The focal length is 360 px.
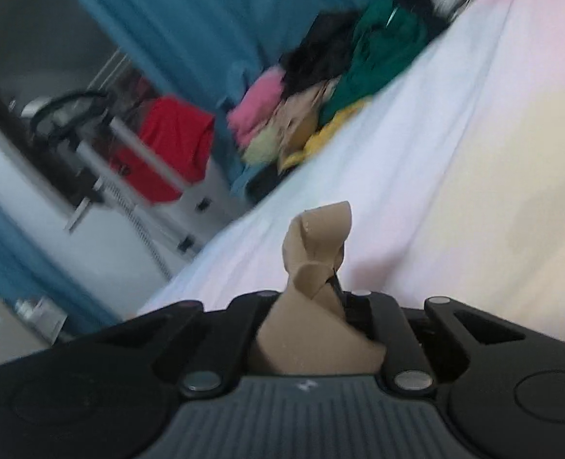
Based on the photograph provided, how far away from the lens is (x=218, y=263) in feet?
1.205

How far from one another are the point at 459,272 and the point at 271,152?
35.80 inches

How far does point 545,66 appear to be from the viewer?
0.556 ft

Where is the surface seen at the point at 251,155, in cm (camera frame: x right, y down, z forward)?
(-9.6, -22.5, 108.8)

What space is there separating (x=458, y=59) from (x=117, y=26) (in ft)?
3.988

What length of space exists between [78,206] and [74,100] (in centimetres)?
72.3

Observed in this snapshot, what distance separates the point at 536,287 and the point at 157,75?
4.158 feet

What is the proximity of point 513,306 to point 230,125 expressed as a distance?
1.062m

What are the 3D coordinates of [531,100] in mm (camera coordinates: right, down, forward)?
(150, -75, 168)

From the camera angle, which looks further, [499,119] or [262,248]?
[262,248]

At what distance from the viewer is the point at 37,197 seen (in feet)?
4.609

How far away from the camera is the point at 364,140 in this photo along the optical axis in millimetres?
293

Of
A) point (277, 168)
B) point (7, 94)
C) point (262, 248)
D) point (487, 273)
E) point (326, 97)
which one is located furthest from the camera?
point (7, 94)

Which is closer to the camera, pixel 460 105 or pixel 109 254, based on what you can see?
pixel 460 105

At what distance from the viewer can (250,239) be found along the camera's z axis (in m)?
0.344

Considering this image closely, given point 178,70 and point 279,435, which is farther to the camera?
point 178,70

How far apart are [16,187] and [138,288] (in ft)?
2.571

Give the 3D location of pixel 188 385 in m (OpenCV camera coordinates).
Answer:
(-0.016, 0.027, 0.056)

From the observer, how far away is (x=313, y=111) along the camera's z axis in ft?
2.905

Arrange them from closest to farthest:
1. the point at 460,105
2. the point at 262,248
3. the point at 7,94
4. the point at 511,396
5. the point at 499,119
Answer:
the point at 511,396 → the point at 499,119 → the point at 460,105 → the point at 262,248 → the point at 7,94

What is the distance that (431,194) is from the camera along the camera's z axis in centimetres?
19.9

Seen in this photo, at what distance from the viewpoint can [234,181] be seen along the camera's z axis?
1194 millimetres

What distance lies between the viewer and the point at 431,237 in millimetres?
180
